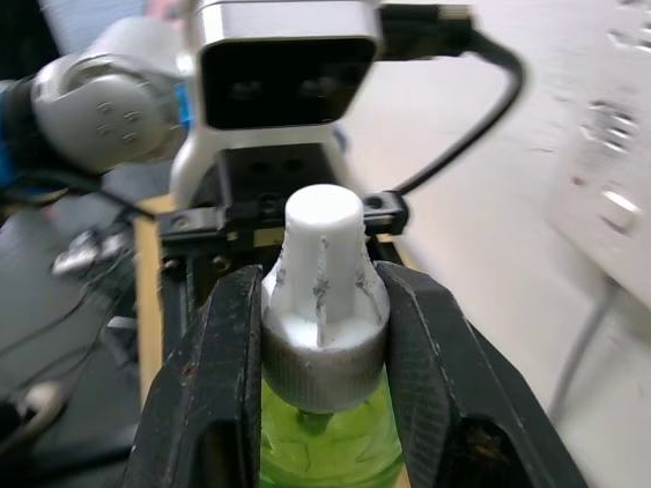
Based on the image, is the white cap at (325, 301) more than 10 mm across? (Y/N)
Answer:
Y
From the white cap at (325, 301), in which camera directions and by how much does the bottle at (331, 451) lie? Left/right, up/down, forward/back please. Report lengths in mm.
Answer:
right 3 mm, down 37 mm, forward 20 mm
